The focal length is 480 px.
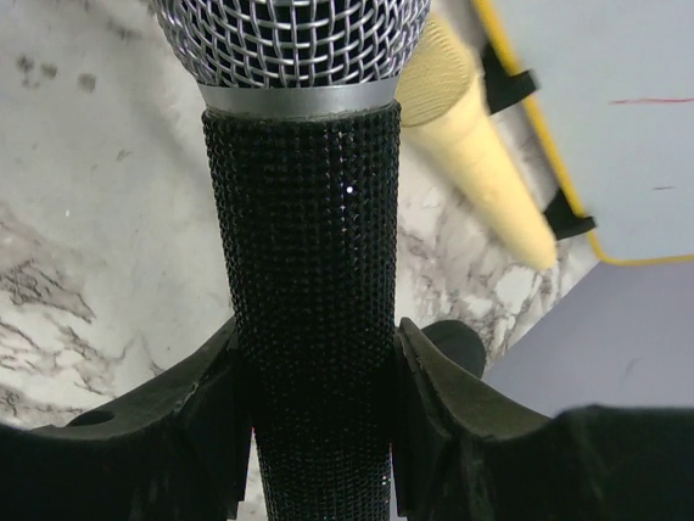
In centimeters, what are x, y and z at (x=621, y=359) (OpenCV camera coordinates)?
(24.6, 8.9, 42.4)

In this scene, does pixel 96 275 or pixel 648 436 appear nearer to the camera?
pixel 648 436

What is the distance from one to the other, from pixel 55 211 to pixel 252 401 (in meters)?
0.147

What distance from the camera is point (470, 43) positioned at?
0.828ft

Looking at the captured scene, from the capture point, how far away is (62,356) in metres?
0.211

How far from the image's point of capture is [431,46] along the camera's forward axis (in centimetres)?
19.6

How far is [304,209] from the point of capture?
0.086 meters

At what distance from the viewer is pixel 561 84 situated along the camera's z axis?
0.825 ft

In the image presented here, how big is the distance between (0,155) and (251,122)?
0.135 meters

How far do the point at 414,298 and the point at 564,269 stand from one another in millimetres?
181

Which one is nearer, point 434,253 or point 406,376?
point 406,376

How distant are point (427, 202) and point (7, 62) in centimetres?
21.5

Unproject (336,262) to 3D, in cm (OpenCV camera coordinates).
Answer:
(-0.2, 0.0, 9.2)

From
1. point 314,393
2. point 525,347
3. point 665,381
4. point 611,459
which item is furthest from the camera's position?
point 525,347

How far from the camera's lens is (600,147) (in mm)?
287

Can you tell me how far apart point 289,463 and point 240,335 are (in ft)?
0.099

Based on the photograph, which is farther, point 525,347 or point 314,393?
point 525,347

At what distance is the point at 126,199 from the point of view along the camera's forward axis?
195mm

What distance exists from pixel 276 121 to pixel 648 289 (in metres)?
0.484

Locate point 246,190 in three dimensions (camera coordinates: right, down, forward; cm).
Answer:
(-1.8, -1.3, 8.7)

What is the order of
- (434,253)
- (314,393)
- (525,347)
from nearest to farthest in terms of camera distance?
1. (314,393)
2. (434,253)
3. (525,347)

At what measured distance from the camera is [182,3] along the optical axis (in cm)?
7.6

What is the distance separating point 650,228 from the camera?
1.145ft
